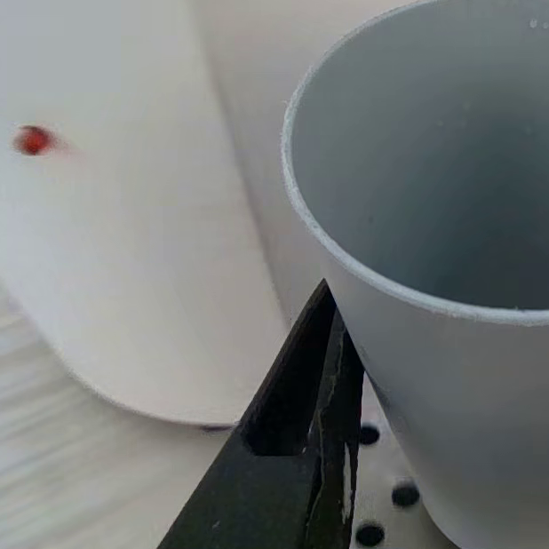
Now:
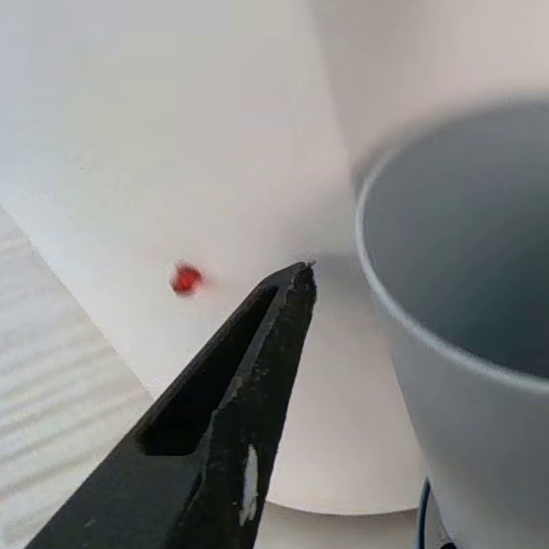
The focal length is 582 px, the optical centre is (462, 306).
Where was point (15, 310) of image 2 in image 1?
out of view
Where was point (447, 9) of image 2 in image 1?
out of view
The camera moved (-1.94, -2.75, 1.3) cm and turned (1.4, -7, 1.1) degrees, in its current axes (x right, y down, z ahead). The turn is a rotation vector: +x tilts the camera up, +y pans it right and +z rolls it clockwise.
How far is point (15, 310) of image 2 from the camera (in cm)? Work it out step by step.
In image 1: out of view, so can't triangulate
Estimated depth: about 36.3 cm
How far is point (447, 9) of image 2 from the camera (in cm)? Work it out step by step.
In image 1: out of view, so can't triangulate
Estimated depth: about 11.1 cm
